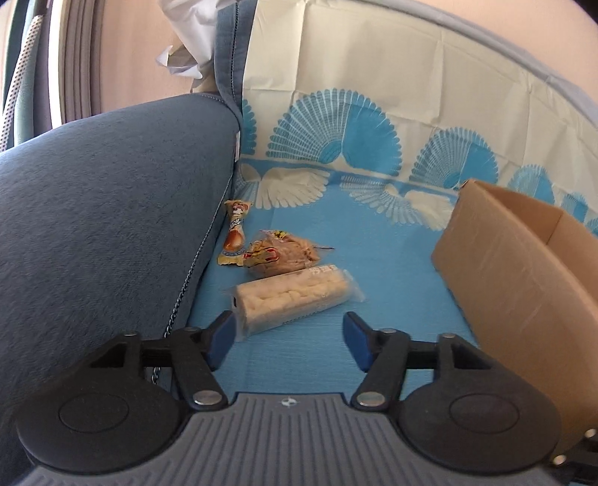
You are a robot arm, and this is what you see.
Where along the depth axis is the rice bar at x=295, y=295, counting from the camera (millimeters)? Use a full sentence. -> The rice bar at x=295, y=295 lies at roughly 243 mm from the camera.
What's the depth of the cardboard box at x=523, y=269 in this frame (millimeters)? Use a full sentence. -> Looking through the camera, the cardboard box at x=523, y=269 is about 189 mm away.
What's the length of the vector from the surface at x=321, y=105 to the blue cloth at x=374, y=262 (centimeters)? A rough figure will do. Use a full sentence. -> A string stretched from the surface at x=321, y=105 to the blue cloth at x=374, y=262 would measure 31 cm.
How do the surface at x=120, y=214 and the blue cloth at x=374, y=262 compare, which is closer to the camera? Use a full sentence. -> Measured from the camera, the closer of the surface at x=120, y=214 and the blue cloth at x=374, y=262 is the surface at x=120, y=214.
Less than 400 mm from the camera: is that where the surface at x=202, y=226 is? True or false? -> True.
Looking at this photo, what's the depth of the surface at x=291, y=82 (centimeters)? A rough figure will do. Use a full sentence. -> Measured from the camera, the surface at x=291, y=82 is 44 cm away.
